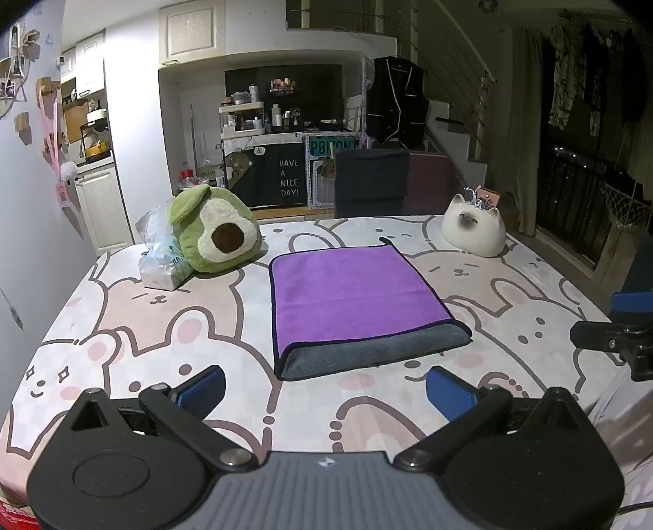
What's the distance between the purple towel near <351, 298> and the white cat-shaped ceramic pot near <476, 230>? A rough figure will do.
Around 368 mm, point to point.
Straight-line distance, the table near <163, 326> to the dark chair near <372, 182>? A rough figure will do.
I'd say 1218 mm.
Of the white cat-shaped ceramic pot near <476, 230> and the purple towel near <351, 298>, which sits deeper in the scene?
The white cat-shaped ceramic pot is more distant.
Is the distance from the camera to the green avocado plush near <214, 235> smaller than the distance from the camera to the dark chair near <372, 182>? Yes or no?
yes
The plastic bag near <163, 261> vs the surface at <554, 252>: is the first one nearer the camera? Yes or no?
yes
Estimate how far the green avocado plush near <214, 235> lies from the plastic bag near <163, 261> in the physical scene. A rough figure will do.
approx 116 mm
